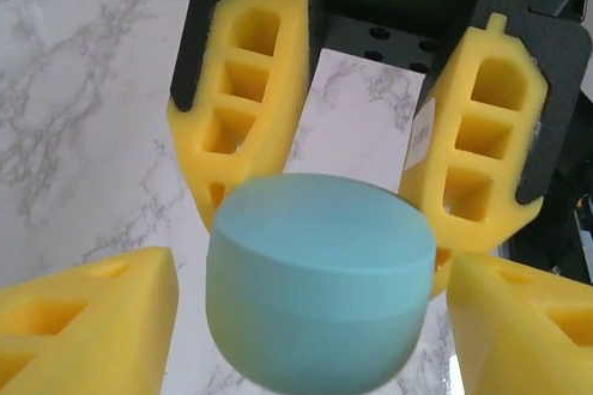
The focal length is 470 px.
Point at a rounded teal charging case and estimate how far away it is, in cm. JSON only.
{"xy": [320, 260], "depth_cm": 7.2}
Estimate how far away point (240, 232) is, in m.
0.079
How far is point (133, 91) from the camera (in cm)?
53.7
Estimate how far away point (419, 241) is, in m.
0.083
